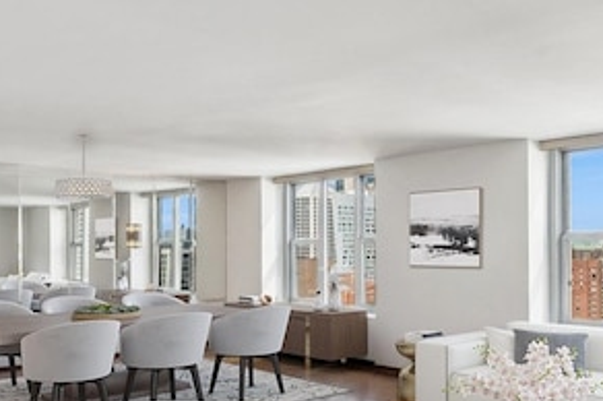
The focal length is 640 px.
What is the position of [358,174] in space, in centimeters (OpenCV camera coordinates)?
(75, -31, 819)

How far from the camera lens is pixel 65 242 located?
33.5 ft

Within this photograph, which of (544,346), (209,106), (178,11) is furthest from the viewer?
(209,106)

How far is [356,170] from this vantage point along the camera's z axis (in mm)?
8140

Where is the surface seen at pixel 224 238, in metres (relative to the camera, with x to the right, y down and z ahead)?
(-1.09, 0.61, 10.15)

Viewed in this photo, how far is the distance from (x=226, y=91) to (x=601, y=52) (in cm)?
251

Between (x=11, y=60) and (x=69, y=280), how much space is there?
6.28m

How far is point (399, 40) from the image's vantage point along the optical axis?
3.41m

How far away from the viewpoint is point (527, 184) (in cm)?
588

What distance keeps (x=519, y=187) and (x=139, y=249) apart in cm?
728

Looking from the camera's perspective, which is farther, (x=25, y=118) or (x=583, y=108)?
(x=25, y=118)

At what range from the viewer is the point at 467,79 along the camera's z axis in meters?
4.05

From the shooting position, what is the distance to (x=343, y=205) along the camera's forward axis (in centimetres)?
866

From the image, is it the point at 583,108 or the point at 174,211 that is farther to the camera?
the point at 174,211

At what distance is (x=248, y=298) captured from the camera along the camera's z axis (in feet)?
28.2

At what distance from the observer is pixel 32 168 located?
900 cm

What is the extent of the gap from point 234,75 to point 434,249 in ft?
10.9

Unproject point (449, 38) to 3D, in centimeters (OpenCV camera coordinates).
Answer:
(77, -83, 332)

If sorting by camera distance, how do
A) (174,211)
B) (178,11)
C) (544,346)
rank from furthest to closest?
(174,211) > (178,11) > (544,346)

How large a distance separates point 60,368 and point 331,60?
3001mm

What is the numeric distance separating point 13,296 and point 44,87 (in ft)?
14.7

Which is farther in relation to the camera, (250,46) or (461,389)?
(250,46)

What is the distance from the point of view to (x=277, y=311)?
6.20m
